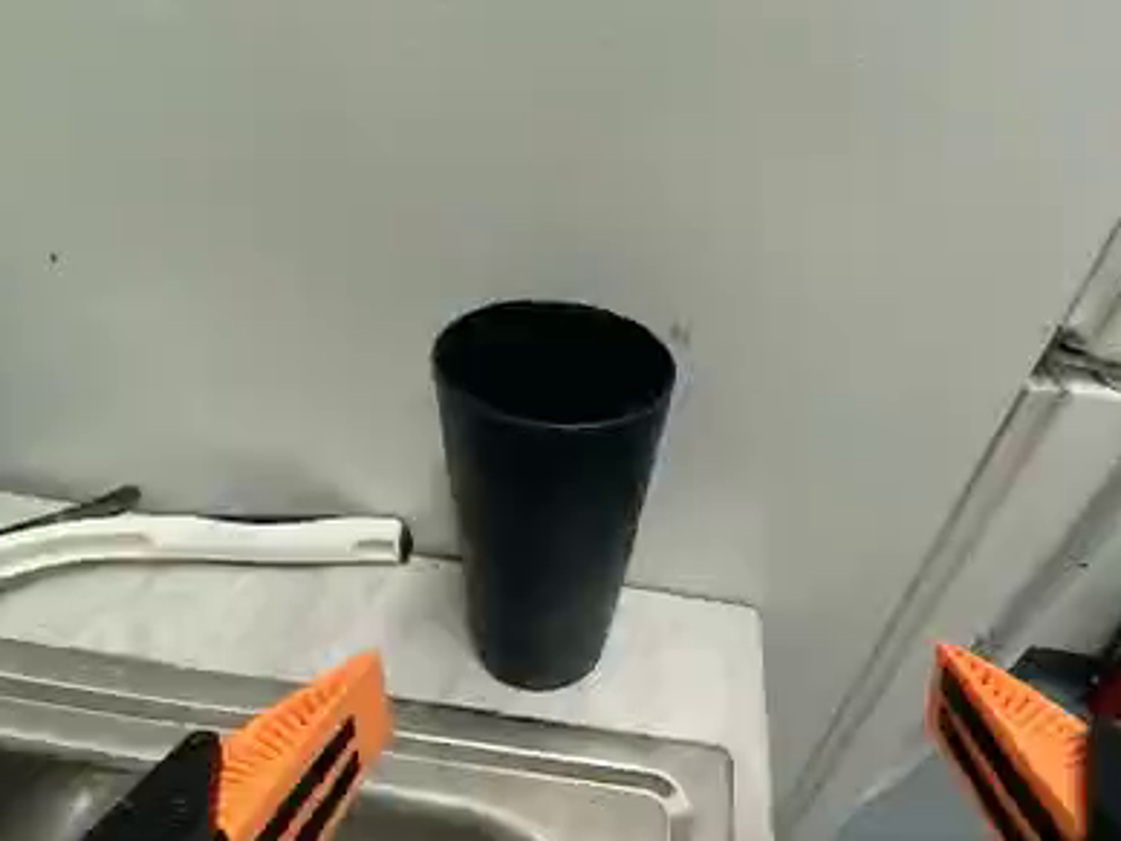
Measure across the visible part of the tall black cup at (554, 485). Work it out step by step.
Actual size: about 17.7 cm
Edges: (554, 304), (554, 686)
Size in pixels = 686 - 304 = 382 px
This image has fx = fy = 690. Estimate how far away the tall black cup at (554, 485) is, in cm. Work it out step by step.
Depth = focal length * actual size / size in pixels = 690 * 17.7 / 382 = 32.0 cm
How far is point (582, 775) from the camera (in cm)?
31.5
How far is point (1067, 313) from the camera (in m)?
0.284
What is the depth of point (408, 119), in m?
0.255
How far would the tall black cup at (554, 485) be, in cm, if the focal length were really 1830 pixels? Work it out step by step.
Depth = focal length * actual size / size in pixels = 1830 * 17.7 / 382 = 84.8 cm
